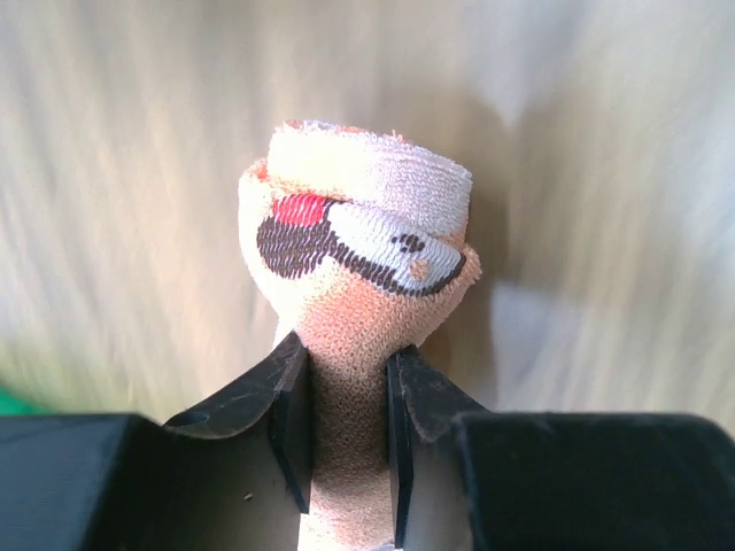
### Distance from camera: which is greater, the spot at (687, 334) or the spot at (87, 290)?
the spot at (87, 290)

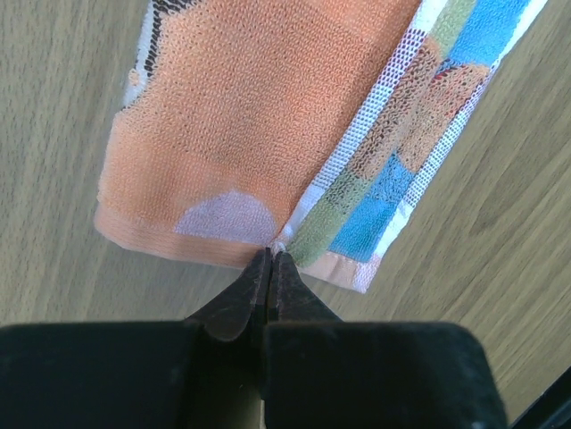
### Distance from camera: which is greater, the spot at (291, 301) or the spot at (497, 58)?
the spot at (497, 58)

